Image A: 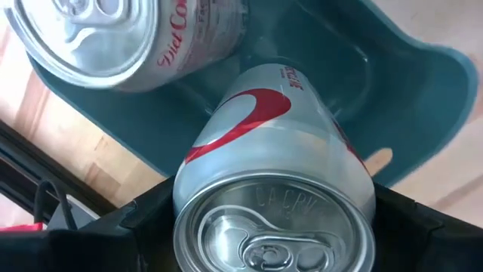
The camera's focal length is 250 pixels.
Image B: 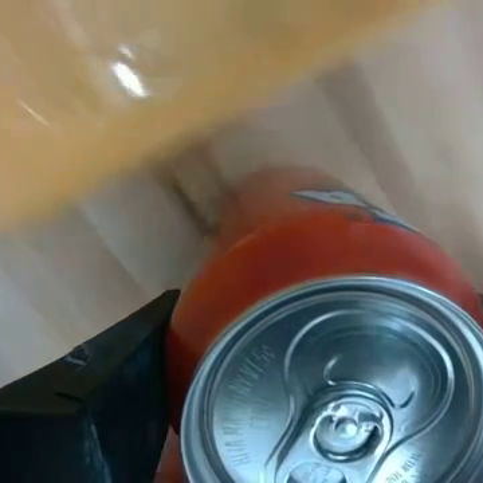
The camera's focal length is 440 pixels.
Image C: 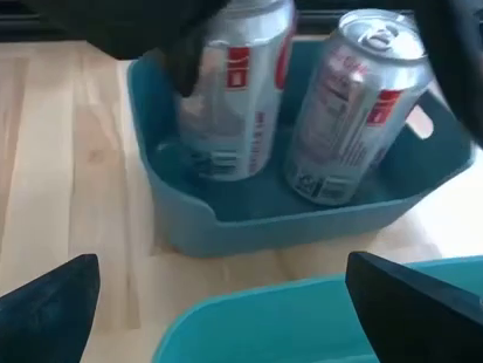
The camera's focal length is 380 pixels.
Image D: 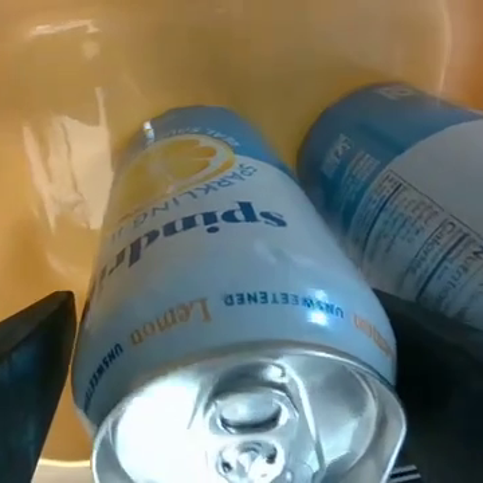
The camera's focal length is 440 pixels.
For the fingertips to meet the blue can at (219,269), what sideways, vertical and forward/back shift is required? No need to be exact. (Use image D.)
0 cm left; 3 cm up; 3 cm back
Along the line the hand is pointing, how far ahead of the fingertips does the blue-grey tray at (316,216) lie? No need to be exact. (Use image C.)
~11 cm
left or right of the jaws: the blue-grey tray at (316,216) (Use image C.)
right
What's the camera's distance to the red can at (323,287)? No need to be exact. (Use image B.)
~7 cm
